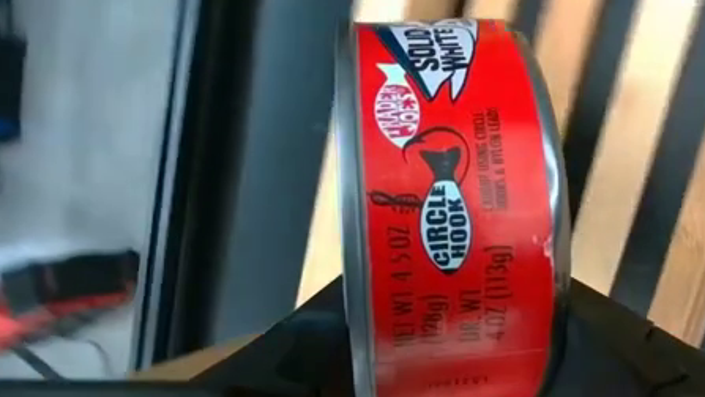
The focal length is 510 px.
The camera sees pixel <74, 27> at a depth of 2.177 m.
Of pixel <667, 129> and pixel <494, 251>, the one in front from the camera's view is pixel <494, 251>.
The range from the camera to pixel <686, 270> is 0.135 m.
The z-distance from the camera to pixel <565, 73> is 0.154 m.
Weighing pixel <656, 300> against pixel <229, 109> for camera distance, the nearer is pixel <656, 300>.
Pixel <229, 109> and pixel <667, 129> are 0.192 m apart.
